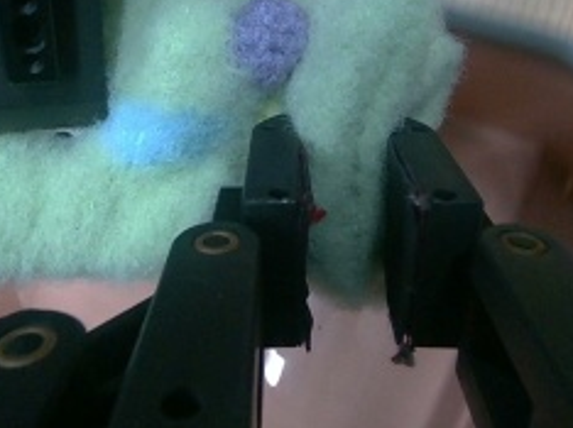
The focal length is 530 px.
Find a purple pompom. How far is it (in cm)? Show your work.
Location: (268, 35)
Endpoints: (245, 71), (293, 0)
Size in pixels = √((293 - 245)² + (71 - 0)²) = 86 px
Real size ≈ 1.6 cm
Depth = focal length · real size / size in pixels = 530 · 1.6 / 86 = 9.9 cm
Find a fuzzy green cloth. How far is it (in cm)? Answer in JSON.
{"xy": [175, 79], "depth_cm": 9.5}
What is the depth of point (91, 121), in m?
0.092
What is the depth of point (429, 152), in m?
0.087
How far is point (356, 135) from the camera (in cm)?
9.4
